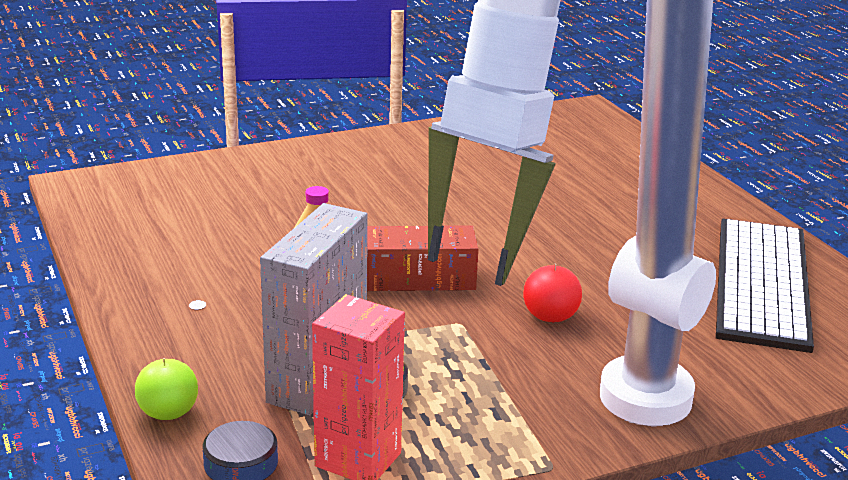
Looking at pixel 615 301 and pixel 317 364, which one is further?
pixel 615 301

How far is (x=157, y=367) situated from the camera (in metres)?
1.44

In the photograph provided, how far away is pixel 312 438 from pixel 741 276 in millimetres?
724

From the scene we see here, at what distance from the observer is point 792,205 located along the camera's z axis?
3742 mm

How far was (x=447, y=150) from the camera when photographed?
107.5 centimetres

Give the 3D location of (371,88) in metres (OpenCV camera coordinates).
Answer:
(-0.198, -0.573, 4.525)

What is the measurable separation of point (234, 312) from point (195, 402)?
0.708 feet

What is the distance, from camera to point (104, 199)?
6.505 ft

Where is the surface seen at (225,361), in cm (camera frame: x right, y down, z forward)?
(-26.1, 16.0, 157.5)

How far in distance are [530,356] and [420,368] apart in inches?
5.99

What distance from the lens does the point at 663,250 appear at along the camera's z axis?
4.519 ft

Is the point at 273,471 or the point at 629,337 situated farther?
the point at 629,337

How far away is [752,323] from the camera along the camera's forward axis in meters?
1.67

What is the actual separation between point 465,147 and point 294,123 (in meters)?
2.07

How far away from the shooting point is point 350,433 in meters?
1.34

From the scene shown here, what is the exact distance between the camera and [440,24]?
5234 millimetres

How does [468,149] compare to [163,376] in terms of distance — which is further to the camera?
[468,149]

